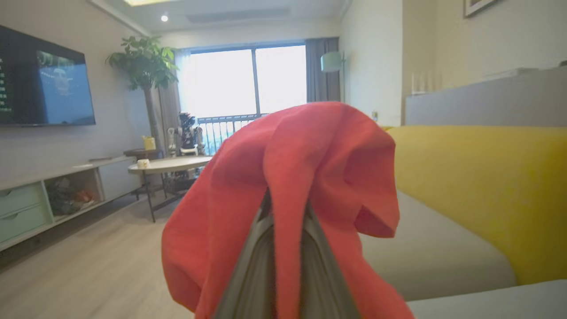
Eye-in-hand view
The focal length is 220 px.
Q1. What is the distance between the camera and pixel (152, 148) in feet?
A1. Its depth is about 7.9 ft.

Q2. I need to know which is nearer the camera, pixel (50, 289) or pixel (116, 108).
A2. Should be pixel (50, 289).

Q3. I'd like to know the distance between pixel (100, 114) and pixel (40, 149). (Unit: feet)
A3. I get 2.3 ft.

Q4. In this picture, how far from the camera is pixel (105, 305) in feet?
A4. Roughly 3.0 ft from the viewpoint.

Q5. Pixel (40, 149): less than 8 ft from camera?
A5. yes

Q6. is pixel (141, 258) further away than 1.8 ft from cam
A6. yes

